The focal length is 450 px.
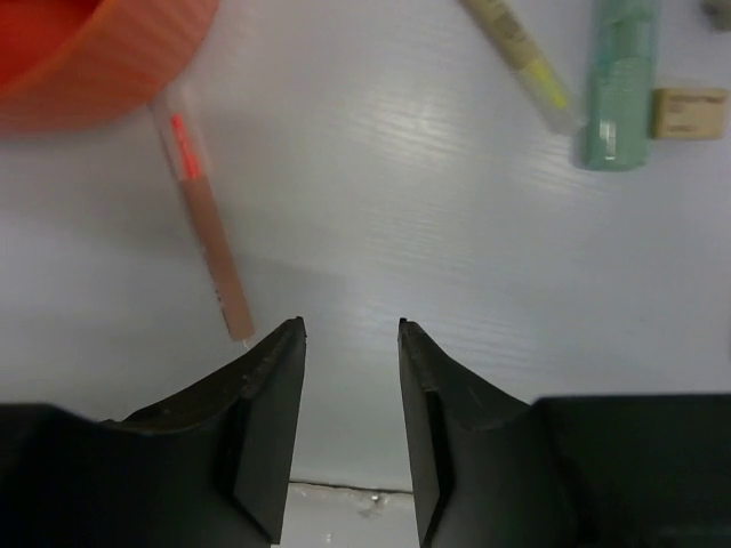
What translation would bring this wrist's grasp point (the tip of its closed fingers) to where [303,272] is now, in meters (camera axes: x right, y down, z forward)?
(-0.024, -0.020, 0.059)

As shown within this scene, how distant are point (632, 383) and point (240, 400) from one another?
242 millimetres

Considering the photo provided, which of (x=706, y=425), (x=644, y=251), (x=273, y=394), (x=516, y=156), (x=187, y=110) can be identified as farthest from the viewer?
(x=644, y=251)

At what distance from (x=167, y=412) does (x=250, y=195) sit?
13.6 cm

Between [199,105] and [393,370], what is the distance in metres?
0.151

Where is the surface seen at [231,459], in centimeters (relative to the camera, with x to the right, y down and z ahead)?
(-2.3, 3.0, 7.2)

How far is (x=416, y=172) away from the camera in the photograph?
202 millimetres

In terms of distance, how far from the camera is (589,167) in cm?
20.9

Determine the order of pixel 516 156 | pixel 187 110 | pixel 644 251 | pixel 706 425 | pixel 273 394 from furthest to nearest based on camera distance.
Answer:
pixel 644 251, pixel 516 156, pixel 187 110, pixel 273 394, pixel 706 425

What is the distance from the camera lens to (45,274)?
0.193m

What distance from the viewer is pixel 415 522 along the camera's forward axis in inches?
9.98

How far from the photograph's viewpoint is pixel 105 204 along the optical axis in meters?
0.189

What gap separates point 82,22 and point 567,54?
0.654 feet

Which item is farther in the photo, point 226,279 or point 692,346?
point 692,346

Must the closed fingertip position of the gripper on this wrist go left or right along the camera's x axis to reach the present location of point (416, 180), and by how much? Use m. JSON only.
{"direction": "right", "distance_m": 0.028}

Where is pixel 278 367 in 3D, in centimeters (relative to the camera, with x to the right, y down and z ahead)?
(-2.2, 2.2, 10.8)

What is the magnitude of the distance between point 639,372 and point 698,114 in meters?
0.136

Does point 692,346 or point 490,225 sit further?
point 692,346

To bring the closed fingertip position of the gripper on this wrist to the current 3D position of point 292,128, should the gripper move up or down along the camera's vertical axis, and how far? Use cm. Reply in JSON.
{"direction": "up", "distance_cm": 8.1}

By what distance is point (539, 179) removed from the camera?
0.211 m

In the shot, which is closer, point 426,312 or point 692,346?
point 426,312

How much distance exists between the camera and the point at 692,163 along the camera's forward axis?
219mm

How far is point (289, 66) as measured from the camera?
184 mm

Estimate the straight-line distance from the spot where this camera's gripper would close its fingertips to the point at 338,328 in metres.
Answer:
0.069

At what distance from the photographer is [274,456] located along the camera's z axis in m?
0.104

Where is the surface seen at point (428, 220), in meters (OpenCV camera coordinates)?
(0.028, -0.025, 0.209)

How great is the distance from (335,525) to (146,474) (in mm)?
225
